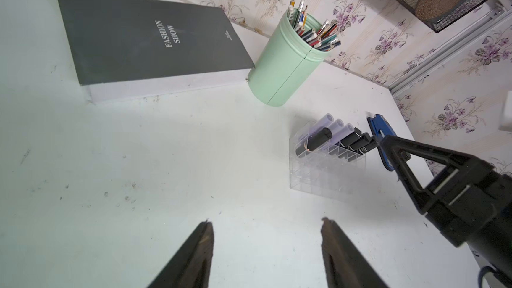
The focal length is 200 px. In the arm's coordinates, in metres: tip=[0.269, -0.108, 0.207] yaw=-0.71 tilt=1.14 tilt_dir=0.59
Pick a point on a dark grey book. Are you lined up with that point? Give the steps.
Dark grey book: pixel (147, 47)
Where the gripper would land if it went straight down: (183, 249)
Offset right in the image ≈ -0.117 m
Offset up in the image ≈ 0.245 m
Image right, in the arm's axes = (cos(yaw), sin(yaw)) = (cos(-0.71), sin(-0.71)) = (0.758, -0.652)
Image up, in the arm's axes = (-sin(yaw), cos(yaw)) = (0.652, 0.758)
Move = offset right × image right + offset up × image up = -0.117 × (0.758, -0.652) + 0.245 × (0.652, 0.758) = (0.071, 0.262) m
New position = tip + move = (0.269, -0.108) + (0.071, 0.262) = (0.340, 0.154) m
Length of the move = √(0.071² + 0.262²) = 0.271 m
Lined up (within 0.02 m)? 0.271 ≥ 0.02, so no
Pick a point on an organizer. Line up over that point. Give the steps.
Organizer: pixel (324, 175)
Where the gripper would land if it went straight down: (183, 249)
Offset right in the image ≈ 0.248 m
Offset up in the image ≈ 0.125 m
Image right, in the arm's axes = (cos(yaw), sin(yaw)) = (cos(-0.71), sin(-0.71)) = (0.758, -0.652)
Image up, in the arm's axes = (-sin(yaw), cos(yaw)) = (0.652, 0.758)
Move = offset right × image right + offset up × image up = 0.248 × (0.758, -0.652) + 0.125 × (0.652, 0.758) = (0.269, -0.067) m
New position = tip + move = (0.269, -0.108) + (0.269, -0.067) = (0.538, -0.175) m
Length of the move = √(0.269² + (-0.067)²) = 0.277 m
Lined up before moving (within 0.02 m)? 0.277 ≥ 0.02, so no
